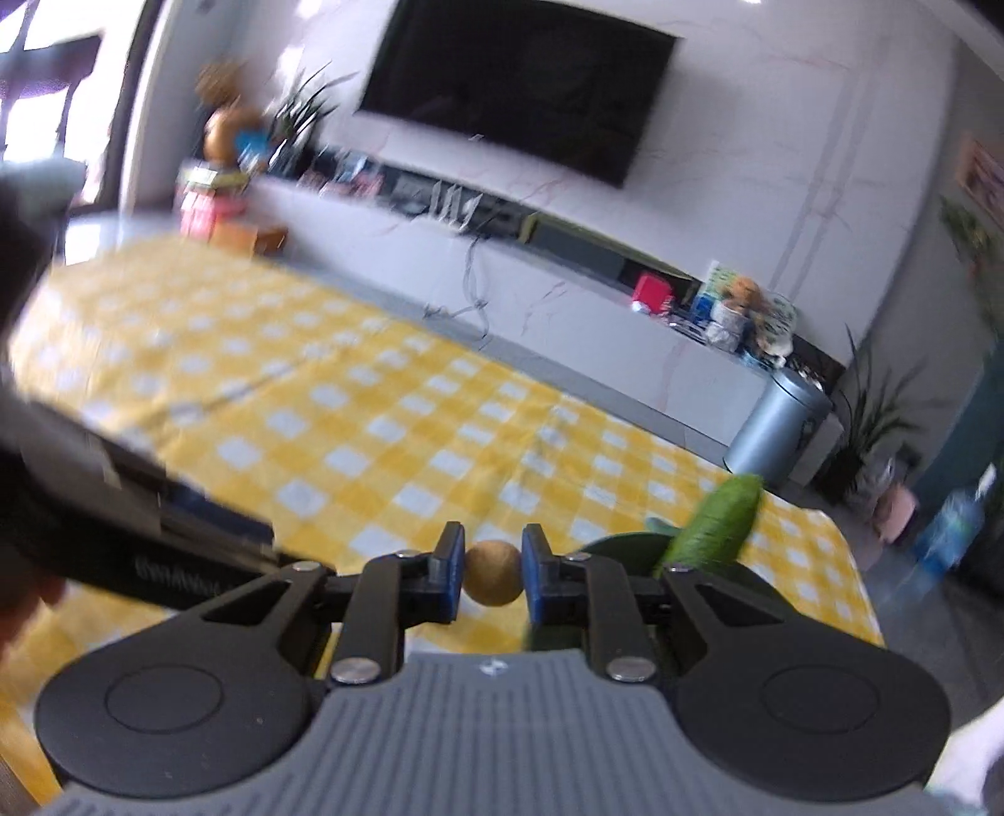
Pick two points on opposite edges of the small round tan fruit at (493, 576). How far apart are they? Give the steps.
Actual size ~ 2.0 cm
Opposite edges: (493, 540), (493, 607)
Size in pixels = 607 - 540 = 67 px
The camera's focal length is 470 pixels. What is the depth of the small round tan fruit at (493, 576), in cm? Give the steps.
Depth = focal length * actual size / size in pixels = 470 * 2.0 / 67 = 14.0 cm
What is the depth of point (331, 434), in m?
0.36
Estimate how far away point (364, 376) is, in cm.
45.0
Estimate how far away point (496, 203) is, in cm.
181.8
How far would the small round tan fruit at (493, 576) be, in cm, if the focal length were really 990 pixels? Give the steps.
Depth = focal length * actual size / size in pixels = 990 * 2.0 / 67 = 29.6 cm
